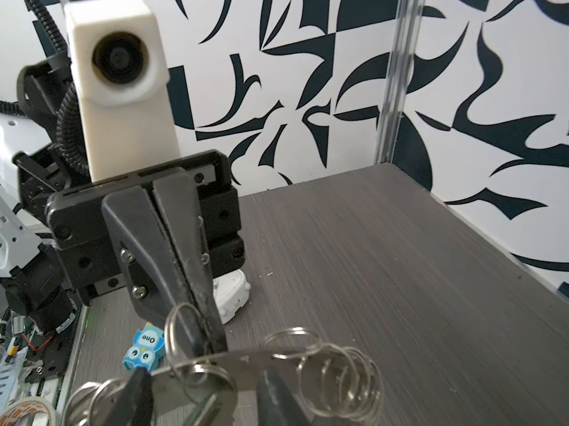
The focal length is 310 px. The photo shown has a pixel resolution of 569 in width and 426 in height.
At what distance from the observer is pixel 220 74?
643 millimetres

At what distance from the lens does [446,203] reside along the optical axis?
742 millimetres

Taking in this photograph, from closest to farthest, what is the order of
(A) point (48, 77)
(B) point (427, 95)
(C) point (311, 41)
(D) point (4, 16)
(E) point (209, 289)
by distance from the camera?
(E) point (209, 289), (A) point (48, 77), (D) point (4, 16), (C) point (311, 41), (B) point (427, 95)

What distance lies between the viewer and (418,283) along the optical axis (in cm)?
55.0

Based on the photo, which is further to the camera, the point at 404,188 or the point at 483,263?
the point at 404,188

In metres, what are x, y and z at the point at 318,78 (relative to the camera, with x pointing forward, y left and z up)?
(0.728, -0.068, 0.288)

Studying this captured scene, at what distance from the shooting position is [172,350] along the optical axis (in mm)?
90

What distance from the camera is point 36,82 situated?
16.3cm

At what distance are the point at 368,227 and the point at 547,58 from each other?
32.6cm

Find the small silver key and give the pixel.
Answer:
(210, 422)

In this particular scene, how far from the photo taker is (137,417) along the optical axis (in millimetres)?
65

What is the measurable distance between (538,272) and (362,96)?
1.473 ft

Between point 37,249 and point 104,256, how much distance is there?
345mm

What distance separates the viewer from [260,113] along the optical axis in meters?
0.722

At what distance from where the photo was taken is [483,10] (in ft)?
1.937

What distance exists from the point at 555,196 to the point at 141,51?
2.051ft

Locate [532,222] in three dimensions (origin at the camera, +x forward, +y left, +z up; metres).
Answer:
(0.595, -0.372, -0.013)

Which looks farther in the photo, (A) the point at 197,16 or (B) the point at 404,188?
(B) the point at 404,188
